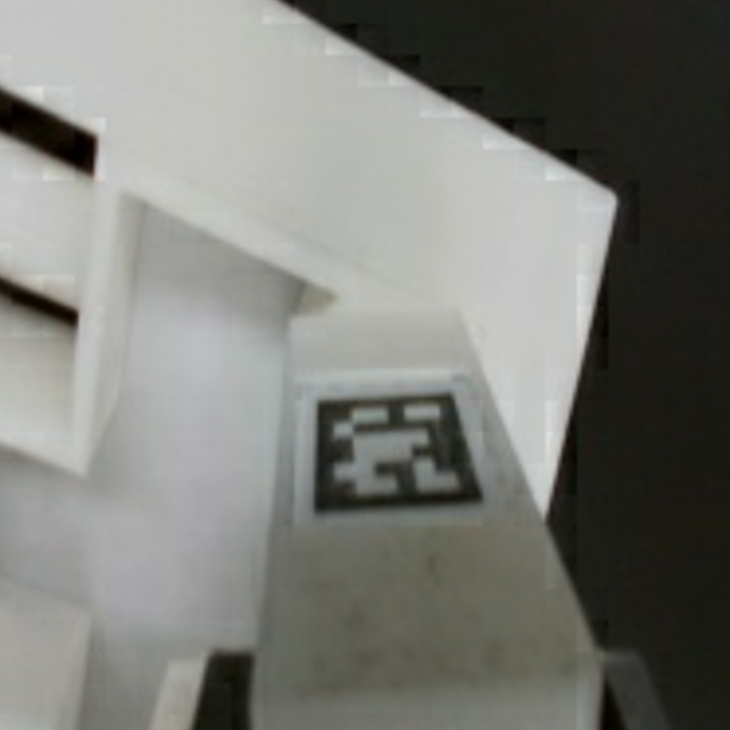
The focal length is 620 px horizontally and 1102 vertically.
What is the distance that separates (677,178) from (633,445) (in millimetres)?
39

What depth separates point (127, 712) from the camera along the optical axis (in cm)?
15.3

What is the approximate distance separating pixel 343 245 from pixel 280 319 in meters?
0.033

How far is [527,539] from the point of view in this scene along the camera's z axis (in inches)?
2.69

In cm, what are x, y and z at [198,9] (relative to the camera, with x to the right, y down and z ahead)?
(-2.7, -3.3, 10.2)

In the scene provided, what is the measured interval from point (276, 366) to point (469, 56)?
5.8 centimetres

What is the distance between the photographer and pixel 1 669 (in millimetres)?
127

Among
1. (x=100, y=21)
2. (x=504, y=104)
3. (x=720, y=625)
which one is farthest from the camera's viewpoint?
(x=720, y=625)

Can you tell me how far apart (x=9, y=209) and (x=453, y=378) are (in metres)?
0.083

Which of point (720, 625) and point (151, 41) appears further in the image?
point (720, 625)

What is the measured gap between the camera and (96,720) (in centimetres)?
15.2

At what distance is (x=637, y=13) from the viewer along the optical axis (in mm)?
140

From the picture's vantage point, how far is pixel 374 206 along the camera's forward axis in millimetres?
111

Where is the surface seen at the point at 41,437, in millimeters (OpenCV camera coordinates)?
(-58, 7, 112)

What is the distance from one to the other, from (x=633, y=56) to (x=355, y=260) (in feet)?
0.246

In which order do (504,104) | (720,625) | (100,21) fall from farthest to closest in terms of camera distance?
(720,625) > (504,104) > (100,21)

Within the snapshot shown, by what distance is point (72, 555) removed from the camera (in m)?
0.144

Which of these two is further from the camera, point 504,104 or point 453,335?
point 504,104

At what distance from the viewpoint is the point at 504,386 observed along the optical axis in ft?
0.393

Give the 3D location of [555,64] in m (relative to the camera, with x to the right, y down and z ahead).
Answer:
(0.043, -0.038, 0.140)

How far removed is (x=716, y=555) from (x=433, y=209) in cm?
10.9

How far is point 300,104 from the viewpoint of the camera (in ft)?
0.350
